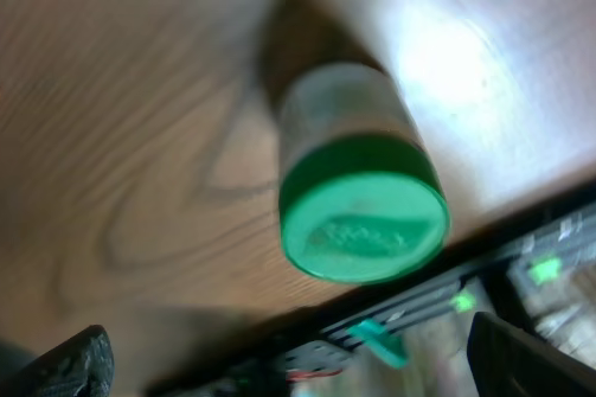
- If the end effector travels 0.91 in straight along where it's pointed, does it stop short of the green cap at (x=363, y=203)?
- yes
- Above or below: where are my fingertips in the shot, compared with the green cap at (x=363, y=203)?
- The fingertips appear below the green cap at (x=363, y=203) in the shot.
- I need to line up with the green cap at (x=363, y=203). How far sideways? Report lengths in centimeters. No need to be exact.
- The side offset from the fingertips to the green cap at (x=363, y=203) works out to 3 cm right.
